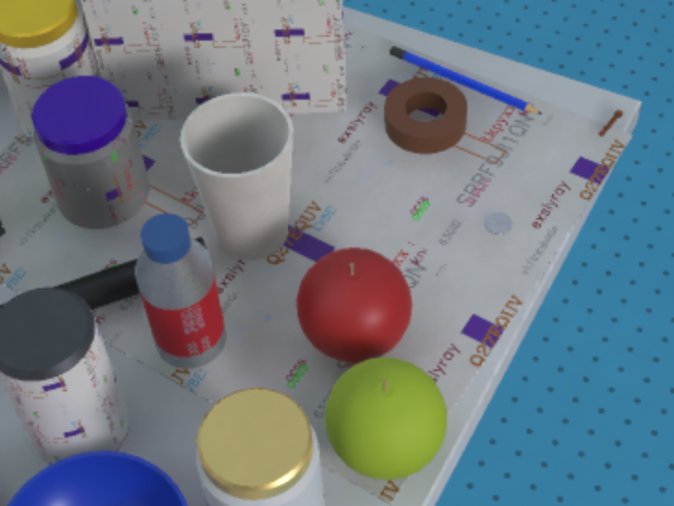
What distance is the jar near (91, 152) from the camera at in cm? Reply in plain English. I'd say 85.4 cm.
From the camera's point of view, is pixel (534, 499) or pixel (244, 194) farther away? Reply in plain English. The more distant is pixel (534, 499).
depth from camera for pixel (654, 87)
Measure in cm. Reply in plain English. It's about 215.9 cm away.
